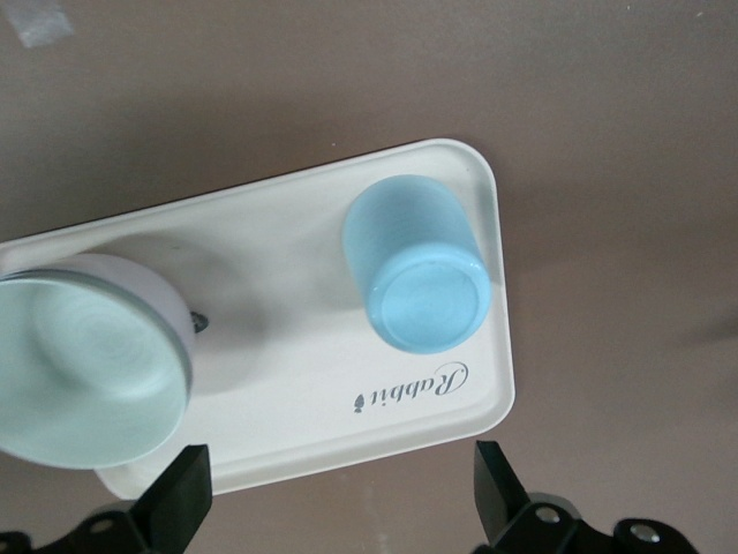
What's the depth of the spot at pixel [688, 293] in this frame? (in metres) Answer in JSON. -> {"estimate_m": 0.312}
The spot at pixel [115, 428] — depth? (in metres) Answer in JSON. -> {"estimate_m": 0.267}
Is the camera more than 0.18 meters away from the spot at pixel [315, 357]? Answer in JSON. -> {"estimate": true}
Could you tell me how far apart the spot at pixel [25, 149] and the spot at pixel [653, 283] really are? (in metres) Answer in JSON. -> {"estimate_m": 0.388}
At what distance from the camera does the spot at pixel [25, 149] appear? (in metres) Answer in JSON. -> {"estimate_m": 0.231}
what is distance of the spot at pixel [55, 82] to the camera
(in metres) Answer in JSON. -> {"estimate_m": 0.219}
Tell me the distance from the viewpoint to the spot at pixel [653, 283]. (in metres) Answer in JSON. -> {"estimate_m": 0.306}
